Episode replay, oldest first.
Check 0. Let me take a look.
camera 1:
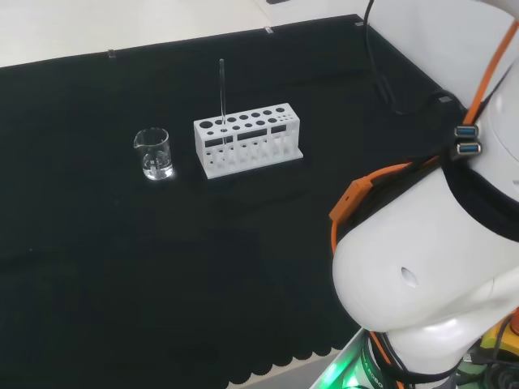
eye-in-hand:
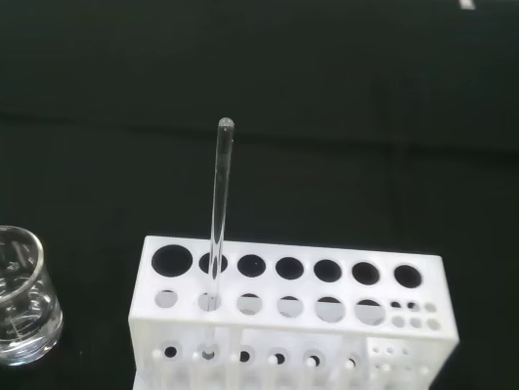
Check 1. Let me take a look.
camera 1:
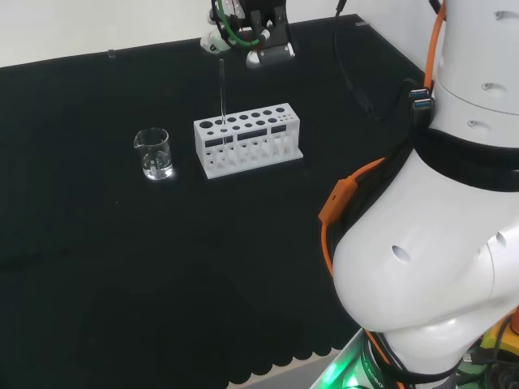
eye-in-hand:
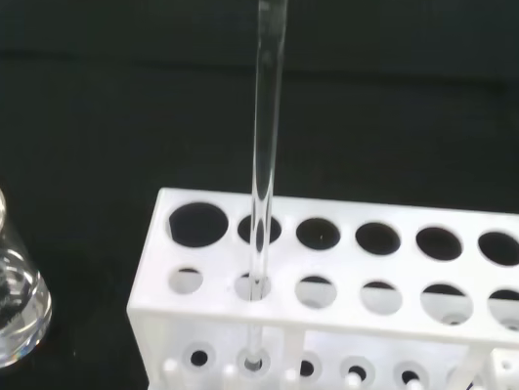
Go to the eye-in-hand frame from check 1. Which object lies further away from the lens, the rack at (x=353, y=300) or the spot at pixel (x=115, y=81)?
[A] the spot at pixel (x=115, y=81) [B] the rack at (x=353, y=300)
A
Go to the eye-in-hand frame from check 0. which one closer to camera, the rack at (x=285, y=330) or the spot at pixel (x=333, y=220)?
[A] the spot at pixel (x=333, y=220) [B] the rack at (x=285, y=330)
B
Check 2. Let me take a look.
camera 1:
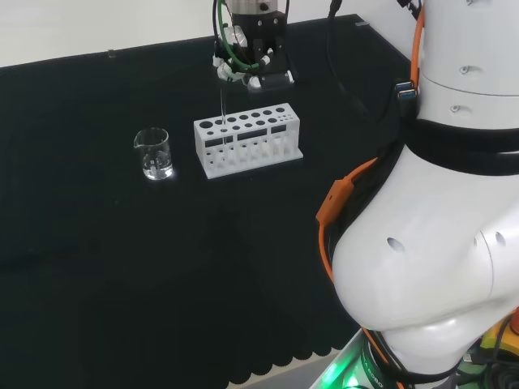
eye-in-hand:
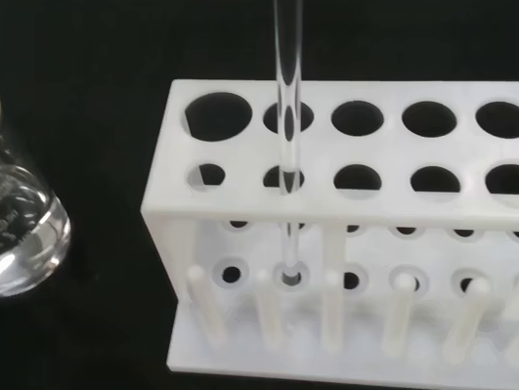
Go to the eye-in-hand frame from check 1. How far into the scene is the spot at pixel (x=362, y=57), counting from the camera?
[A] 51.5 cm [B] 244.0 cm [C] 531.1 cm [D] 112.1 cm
A
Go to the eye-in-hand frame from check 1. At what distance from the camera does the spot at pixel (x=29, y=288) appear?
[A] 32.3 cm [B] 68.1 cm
A
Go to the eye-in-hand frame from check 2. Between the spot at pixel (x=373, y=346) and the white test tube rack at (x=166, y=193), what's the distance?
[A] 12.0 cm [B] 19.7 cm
A
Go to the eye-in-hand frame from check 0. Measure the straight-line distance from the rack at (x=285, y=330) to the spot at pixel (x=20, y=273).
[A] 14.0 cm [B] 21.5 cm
B
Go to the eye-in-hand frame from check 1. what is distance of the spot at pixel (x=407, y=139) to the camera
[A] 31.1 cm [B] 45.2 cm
B
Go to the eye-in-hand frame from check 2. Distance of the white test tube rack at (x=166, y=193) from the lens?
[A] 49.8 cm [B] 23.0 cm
B
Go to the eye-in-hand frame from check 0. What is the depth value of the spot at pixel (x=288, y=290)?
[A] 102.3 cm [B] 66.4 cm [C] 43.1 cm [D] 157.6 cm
C
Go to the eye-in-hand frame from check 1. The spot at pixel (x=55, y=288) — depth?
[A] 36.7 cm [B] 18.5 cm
A
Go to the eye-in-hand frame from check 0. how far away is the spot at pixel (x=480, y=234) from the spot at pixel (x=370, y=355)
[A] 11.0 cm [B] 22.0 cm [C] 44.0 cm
B
